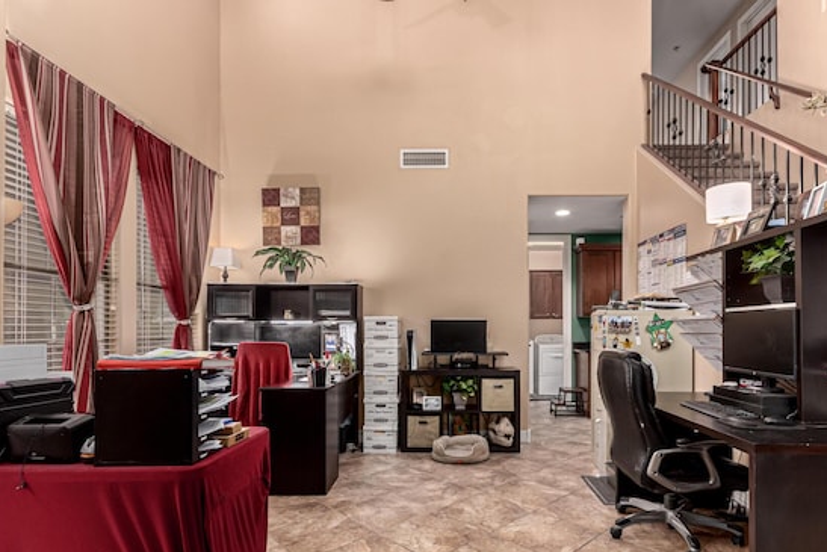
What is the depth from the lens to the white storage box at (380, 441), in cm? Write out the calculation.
Edges: (361, 440), (398, 440)
True size parallel to the image plane ≈ 39.8 cm
Apparent size = 398 - 361 = 37 px
Focal length ≈ 440 px
Depth = focal length * true size / apparent size = 440 * 39.8 / 37 = 473.3 cm
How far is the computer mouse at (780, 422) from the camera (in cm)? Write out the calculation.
Edges: (763, 420), (796, 424)
True size parallel to the image plane ≈ 15.9 cm
Apparent size = sqrt((796 - 763)^2 + (424 - 420)^2) = 33 px
Depth = focal length * true size / apparent size = 440 * 15.9 / 33 = 212.0 cm
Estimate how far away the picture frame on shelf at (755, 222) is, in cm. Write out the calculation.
Edges: (768, 206), (741, 238)
True size parallel to the image plane ≈ 23.6 cm
Apparent size = sqrt((768 - 741)^2 + (238 - 206)^2) = 42 px
Depth = focal length * true size / apparent size = 440 * 23.6 / 42 = 247.2 cm
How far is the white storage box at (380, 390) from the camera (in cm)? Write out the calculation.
Edges: (363, 388), (398, 388)
True size parallel to the image plane ≈ 38.4 cm
Apparent size = 398 - 363 = 35 px
Depth = focal length * true size / apparent size = 440 * 38.4 / 35 = 482.7 cm
